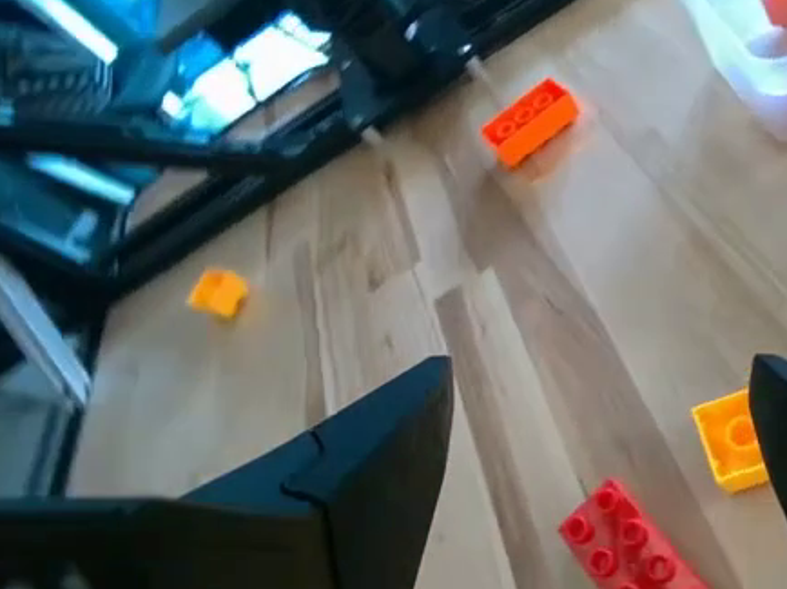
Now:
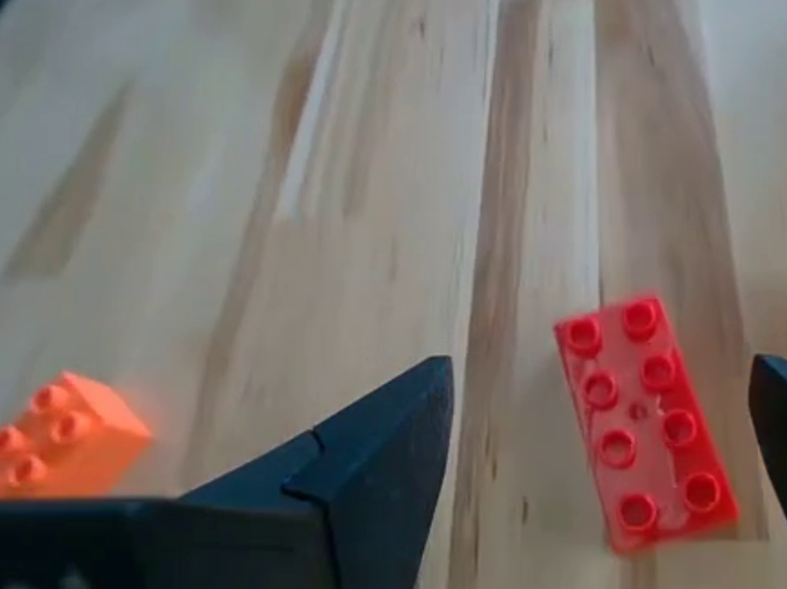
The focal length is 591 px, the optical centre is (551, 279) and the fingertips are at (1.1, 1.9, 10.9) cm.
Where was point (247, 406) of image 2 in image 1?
out of view
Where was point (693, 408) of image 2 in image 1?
[663, 548]
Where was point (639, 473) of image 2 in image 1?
out of view
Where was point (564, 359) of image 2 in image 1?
[573, 550]
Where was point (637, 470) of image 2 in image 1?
out of view
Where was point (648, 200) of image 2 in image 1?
[586, 406]
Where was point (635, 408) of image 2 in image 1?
[628, 566]
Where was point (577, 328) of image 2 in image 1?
[572, 527]
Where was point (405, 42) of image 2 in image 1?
[380, 355]
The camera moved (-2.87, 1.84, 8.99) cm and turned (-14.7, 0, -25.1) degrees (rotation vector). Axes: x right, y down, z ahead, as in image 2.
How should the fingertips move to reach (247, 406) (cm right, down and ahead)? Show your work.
Match in image 1: out of view, so can't triangulate
Depth ≈ 19.9 cm
Right of the camera ≈ -10.4 cm
Down from the camera ≈ 4.3 cm
From the fingertips = (right, down, depth) - fingertips = (-10.4, 4.3, 19.9) - (1.1, 1.9, 10.9) = (-11.5, 2.4, 9.0) cm
Between the fingers? no
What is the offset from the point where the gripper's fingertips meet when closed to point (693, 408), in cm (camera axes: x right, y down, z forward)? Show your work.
Match in image 1: (663, 548)
Lens distortion: small
Corrected for the turn = (663, 548) rotated by (14.7, 0, 25.1) degrees = (570, 405)
Parallax in x = 570 - 693 = -123 px
Pixels from centre = 570 - 551 = 19 px
Depth = (focal length · move right - pixels from centre · move ahead) / parallax = (591 · (-2.87) - 19 · 8.99) / (-123) = (-1696.17 - 170.81) / (-123) = -1866.98 / (-123) = 15.2 cm
Right of the camera = (x - centre x) · depth / focal length = (693 - 551) · 15.2 / 591 = 3.7 cm
Down from the camera = (y - centre y) · depth / focal length = (408 - 279) · 15.2 / 591 = 3.3 cm
From the fingertips = (right, down, depth) - fingertips = (3.7, 3.3, 15.2) - (1.1, 1.9, 10.9) = (2.6, 1.4, 4.3) cm
Between the fingers? no
